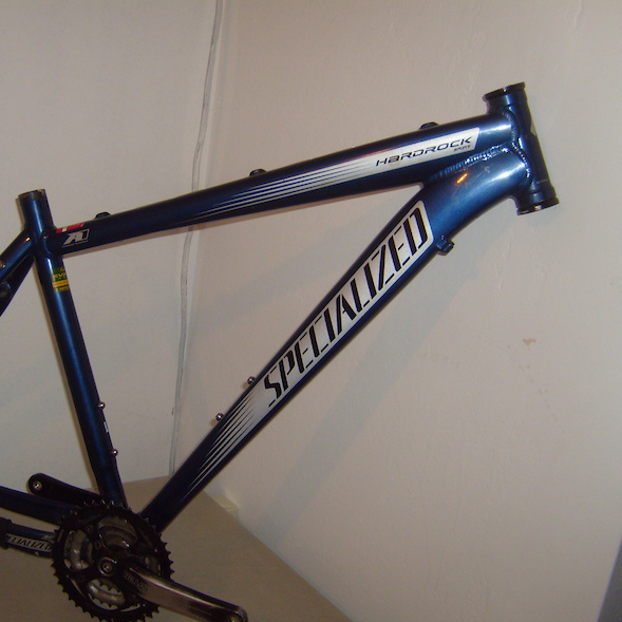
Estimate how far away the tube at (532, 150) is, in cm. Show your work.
Edge pixels: (503, 87), (538, 210)
Physical span ≈ 13.5 cm
Span in the image = √((538 − 503)² + (210 − 87)²) = 128 px
Focal length ≈ 850 px
Depth = focal length × physical span ÷ span in the image = 850 × 13.5 ÷ 128 = 89.6 cm
